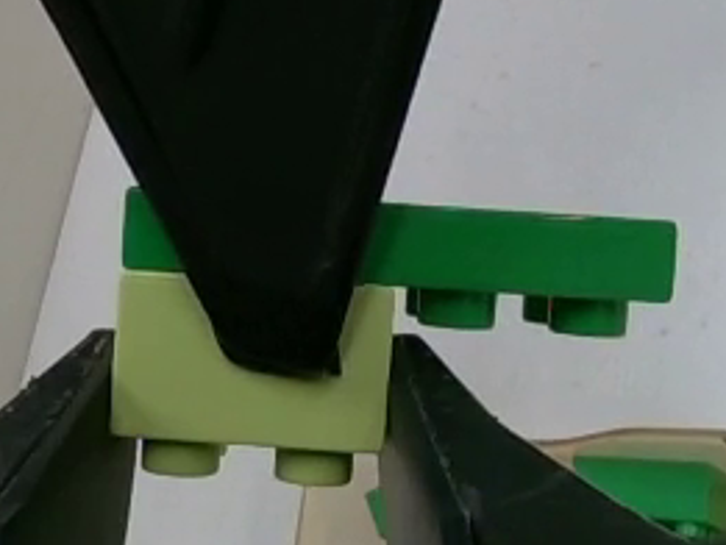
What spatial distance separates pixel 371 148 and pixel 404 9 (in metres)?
0.015

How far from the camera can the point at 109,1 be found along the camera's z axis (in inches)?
4.31

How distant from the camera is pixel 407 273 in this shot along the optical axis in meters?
0.125

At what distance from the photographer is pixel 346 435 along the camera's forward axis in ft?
0.412

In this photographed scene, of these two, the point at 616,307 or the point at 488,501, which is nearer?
the point at 488,501

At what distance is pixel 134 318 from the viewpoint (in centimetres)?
12.2

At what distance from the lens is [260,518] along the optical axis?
1.631 ft

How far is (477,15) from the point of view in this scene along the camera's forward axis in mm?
516

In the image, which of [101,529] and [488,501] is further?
[101,529]

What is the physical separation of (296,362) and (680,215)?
0.331 m

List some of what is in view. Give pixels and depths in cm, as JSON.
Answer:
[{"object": "pale yellow-green lego", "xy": [254, 412], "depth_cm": 12.4}, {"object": "dark green lego", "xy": [552, 251], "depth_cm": 12.6}]

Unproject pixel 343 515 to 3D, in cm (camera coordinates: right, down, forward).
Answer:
(-0.8, 9.2, 41.7)

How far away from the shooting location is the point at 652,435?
1.119 ft

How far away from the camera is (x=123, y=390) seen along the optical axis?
12.3cm

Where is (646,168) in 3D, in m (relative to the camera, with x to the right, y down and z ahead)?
(0.112, -0.042, 0.439)

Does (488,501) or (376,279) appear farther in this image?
(376,279)

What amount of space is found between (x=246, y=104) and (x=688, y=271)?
0.332 m

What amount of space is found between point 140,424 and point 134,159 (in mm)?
30
